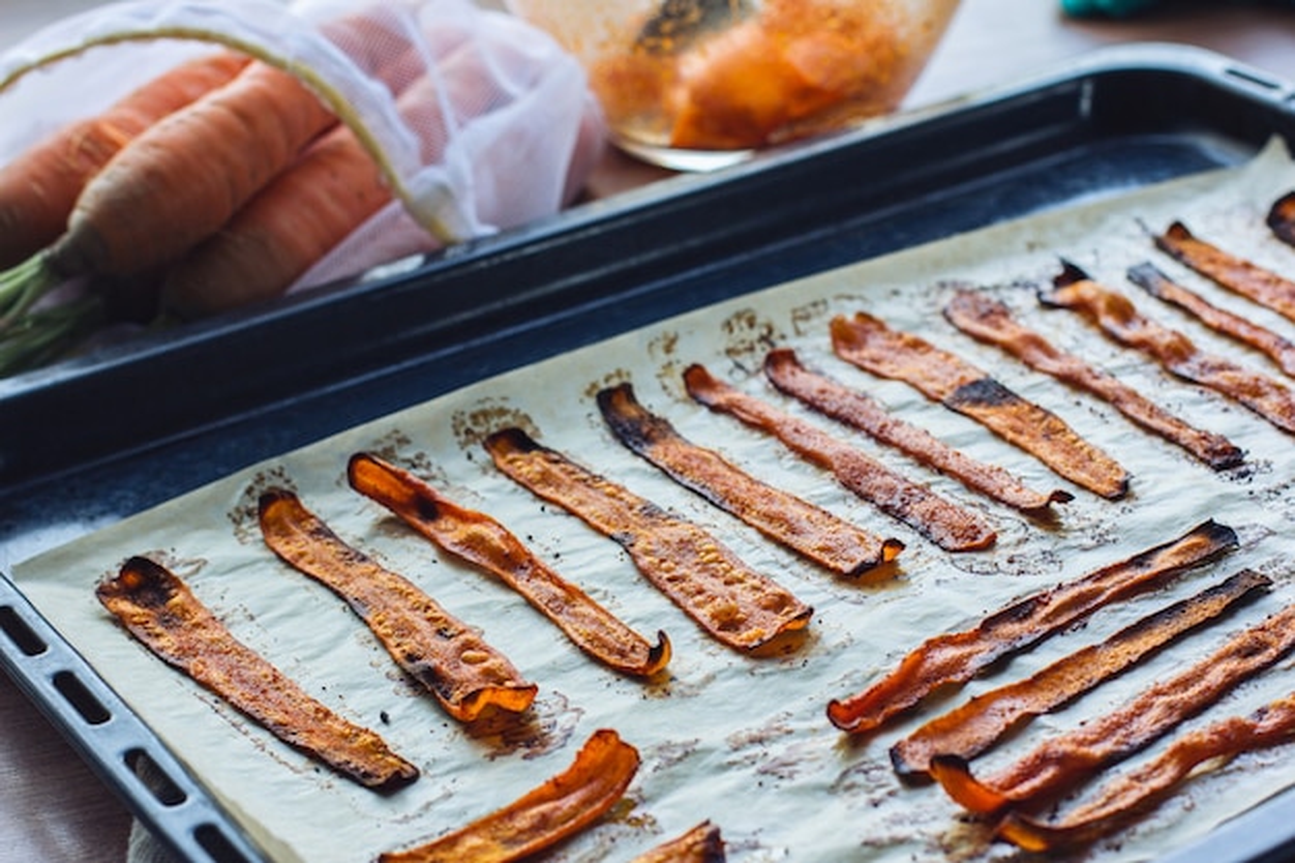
Operator: Does the fresh carrot at column 317, row 199 fit in 0.7 inches of space side to side?
Robot: no
